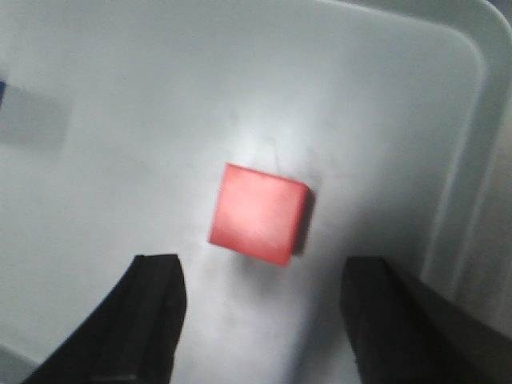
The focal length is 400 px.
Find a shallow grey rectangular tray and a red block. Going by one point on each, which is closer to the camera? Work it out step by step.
Shallow grey rectangular tray: pixel (372, 102), depth ≈ 19.1 cm
Red block: pixel (260, 206), depth ≈ 16.0 cm
Depths: 16.0 < 19.1
Answer: red block
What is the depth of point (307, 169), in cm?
19.4
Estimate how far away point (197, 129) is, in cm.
20.5
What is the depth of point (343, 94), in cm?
19.3
